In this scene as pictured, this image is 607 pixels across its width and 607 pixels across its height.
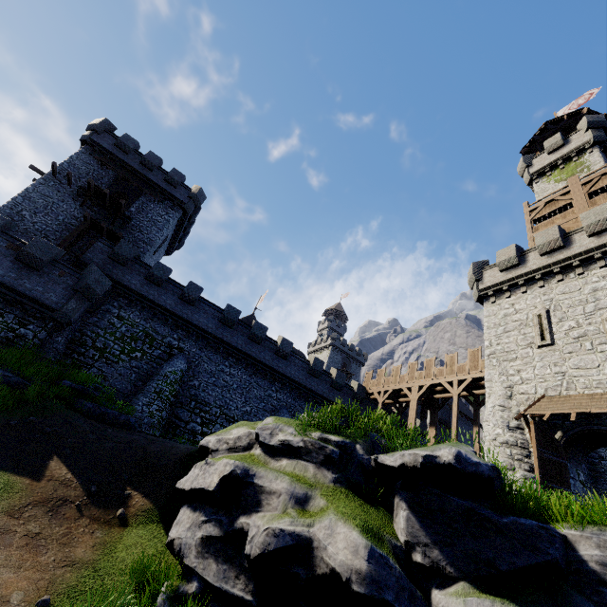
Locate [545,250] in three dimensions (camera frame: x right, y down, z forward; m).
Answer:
(15.71, -3.41, 19.67)

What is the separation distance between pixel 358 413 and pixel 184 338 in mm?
18312

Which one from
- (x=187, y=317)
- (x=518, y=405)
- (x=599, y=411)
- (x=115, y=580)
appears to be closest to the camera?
(x=115, y=580)

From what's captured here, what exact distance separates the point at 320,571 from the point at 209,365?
68.8ft

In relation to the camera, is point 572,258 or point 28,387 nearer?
point 28,387

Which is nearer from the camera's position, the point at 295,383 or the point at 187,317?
the point at 187,317

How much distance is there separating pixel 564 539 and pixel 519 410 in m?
11.7

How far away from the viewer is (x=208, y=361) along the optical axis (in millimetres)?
25766

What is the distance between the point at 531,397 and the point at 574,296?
6.50m

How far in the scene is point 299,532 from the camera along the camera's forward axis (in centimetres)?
691

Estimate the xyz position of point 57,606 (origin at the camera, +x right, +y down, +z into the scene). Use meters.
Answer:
(-5.57, 6.85, 6.86)

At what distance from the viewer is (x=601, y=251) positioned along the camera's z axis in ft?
56.4

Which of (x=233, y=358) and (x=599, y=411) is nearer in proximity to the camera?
(x=599, y=411)

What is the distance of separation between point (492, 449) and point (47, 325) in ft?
87.6

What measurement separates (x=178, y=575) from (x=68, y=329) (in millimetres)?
18435

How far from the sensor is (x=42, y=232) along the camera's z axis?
78.4 feet

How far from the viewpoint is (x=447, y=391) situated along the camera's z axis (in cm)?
2645

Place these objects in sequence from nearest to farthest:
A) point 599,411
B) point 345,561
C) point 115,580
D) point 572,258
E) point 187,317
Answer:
point 345,561
point 115,580
point 599,411
point 572,258
point 187,317

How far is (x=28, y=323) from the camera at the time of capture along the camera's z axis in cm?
1808

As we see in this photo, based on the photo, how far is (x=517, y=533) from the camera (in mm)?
6578

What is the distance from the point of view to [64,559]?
320 inches

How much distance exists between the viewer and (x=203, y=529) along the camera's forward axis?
26.3ft

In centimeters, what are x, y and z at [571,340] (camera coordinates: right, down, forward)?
(1446, 197, 1638)
